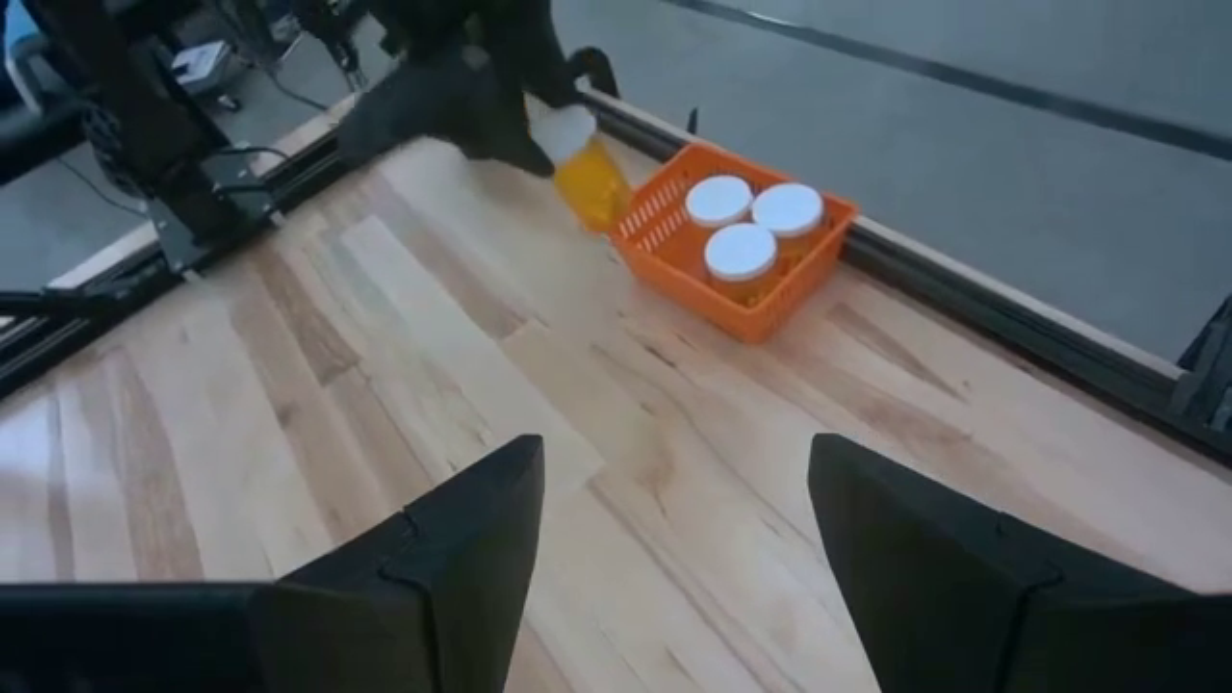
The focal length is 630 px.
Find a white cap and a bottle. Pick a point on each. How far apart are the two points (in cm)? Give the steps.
White cap: pixel (742, 251), depth ≈ 39.6 cm
Bottle: pixel (591, 185), depth ≈ 37.0 cm
Gap across the image ≈ 10.0 cm
Depth gap = 39.6 - 37.0 = 2.6 cm
Total distance = sqrt(gap across the image^2 + depth gap^2) = sqrt(10.0^2 + 2.6^2) = 10.3 cm
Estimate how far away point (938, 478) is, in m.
0.348
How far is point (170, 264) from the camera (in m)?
0.653
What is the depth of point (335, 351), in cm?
54.3
